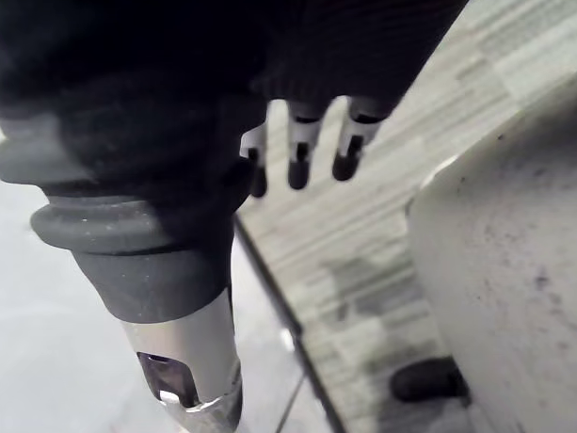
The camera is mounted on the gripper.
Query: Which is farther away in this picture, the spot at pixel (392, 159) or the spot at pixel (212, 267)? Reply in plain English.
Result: Given the spot at pixel (392, 159) and the spot at pixel (212, 267), the farther one from the lens is the spot at pixel (392, 159).
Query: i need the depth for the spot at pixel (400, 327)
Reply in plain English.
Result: The spot at pixel (400, 327) has a depth from the camera of 22 in.
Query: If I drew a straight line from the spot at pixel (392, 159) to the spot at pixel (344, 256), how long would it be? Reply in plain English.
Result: In the real scene, the spot at pixel (392, 159) and the spot at pixel (344, 256) are separated by 9 in, point to point.
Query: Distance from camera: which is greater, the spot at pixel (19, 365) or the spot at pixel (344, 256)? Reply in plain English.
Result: In terms of distance to the camera, between the spot at pixel (19, 365) and the spot at pixel (344, 256) the larger belongs to the spot at pixel (344, 256).
